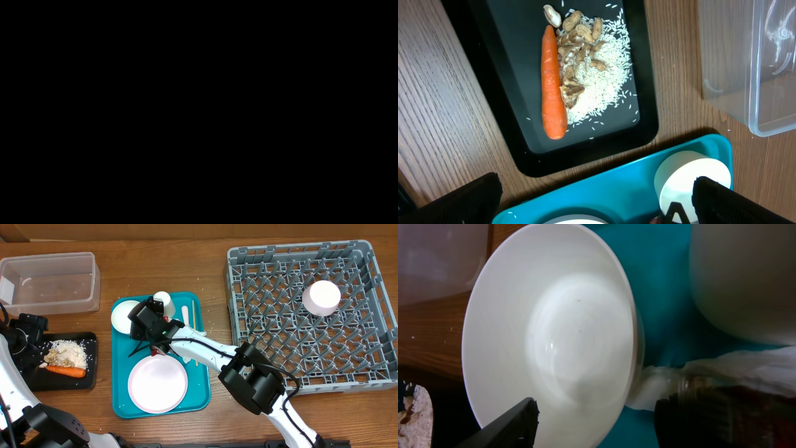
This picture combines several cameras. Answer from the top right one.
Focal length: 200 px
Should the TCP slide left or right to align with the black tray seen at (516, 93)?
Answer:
Left
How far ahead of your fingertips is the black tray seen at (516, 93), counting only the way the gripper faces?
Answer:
16.8 centimetres
